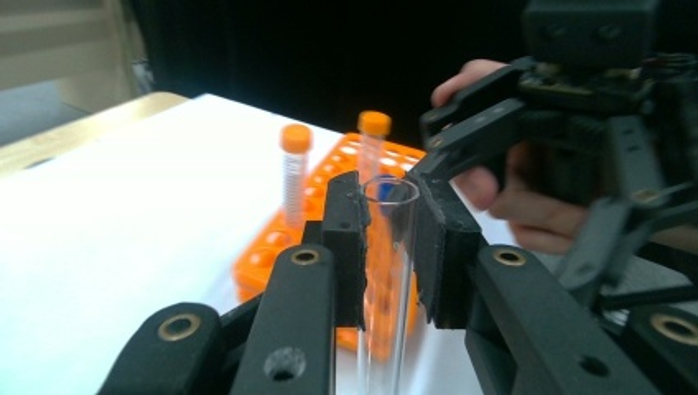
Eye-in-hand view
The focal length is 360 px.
Edge to edge, how wide is the orange cap at column 297, row 135? Give it in centimetres. Answer in JSON.
=> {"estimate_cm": 1.8}
What's nearer the camera in this picture, the orange cap at column 297, row 135 or the orange rack at column 277, row 236? Answer in JSON.
=> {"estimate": "orange cap"}
